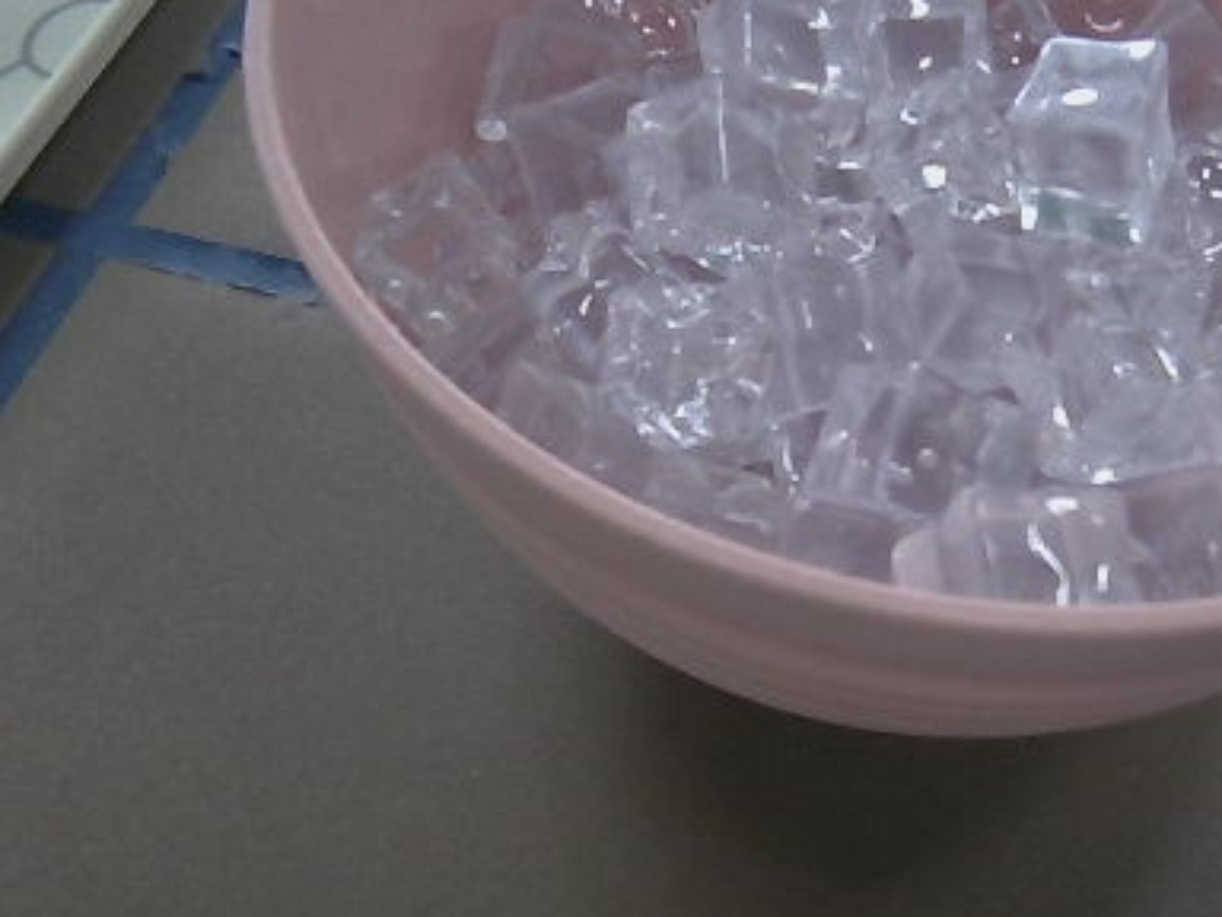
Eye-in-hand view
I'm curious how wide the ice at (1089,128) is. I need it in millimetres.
24 millimetres.

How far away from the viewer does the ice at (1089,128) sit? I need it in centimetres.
23.0 centimetres.

